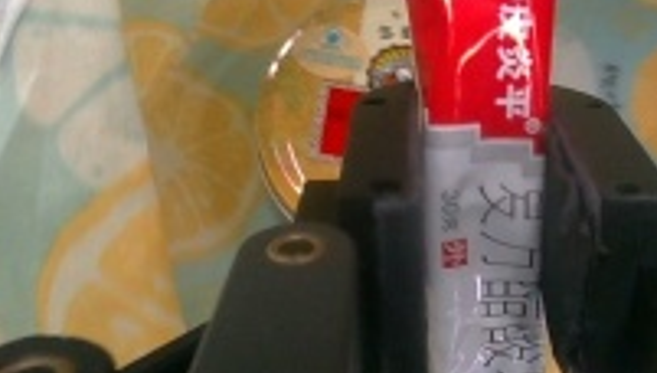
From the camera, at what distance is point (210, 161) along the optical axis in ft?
0.644

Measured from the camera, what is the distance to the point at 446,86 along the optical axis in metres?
0.081

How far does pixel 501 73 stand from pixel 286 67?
108mm

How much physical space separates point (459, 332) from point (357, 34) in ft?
0.378

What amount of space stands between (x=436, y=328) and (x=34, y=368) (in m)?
0.044

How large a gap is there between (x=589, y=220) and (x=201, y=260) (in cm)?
13.3

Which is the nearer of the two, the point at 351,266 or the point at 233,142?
the point at 351,266

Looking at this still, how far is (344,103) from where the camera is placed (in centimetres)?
17.9

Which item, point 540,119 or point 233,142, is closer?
point 540,119

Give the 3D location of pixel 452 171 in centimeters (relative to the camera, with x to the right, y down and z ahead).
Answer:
(1.5, -0.2, 8.2)

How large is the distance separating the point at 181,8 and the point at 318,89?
0.175 feet

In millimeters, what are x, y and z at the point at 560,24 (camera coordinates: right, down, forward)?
(70, -49, 209)

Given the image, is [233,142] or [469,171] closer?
[469,171]

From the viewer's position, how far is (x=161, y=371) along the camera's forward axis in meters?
0.073

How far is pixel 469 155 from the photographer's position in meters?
0.081

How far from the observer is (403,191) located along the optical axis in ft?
0.246

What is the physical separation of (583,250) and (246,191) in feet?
0.433

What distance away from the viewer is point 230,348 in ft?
0.199

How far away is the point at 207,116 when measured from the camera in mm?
200

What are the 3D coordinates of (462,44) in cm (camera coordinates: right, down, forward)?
(1.5, -1.6, 8.0)

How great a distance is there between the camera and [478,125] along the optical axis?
81mm
